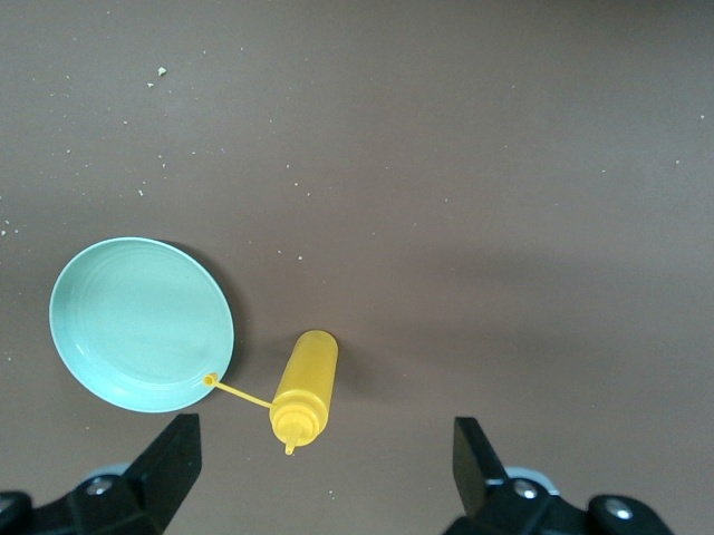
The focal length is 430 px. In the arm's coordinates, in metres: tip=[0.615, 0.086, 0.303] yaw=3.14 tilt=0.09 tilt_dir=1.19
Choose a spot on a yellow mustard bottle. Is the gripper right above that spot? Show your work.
Yellow mustard bottle: pixel (304, 395)
Where the gripper would land: (356, 269)
Gap right in the picture: about -0.040 m
Gap up in the picture: about -0.077 m
Picture right, in the arm's axes = (cos(yaw), sin(yaw)) = (cos(3.14), sin(3.14)) = (-1.000, 0.002)
Picture up, in the arm's axes = (-sin(yaw), cos(yaw)) = (-0.002, -1.000)
Move = gap right * picture right + gap up * picture up = -0.040 * (-1.000, 0.002) + (-0.077) * (-0.002, -1.000) = (0.040, 0.077) m
Goal = tip + move = (0.615, 0.086) + (0.040, 0.077) = (0.655, 0.163) m
Distance to move = sqrt(0.040^2 + 0.077^2) = 0.087 m
Lined up (within 0.02 m)? 0.087 >= 0.02, so no
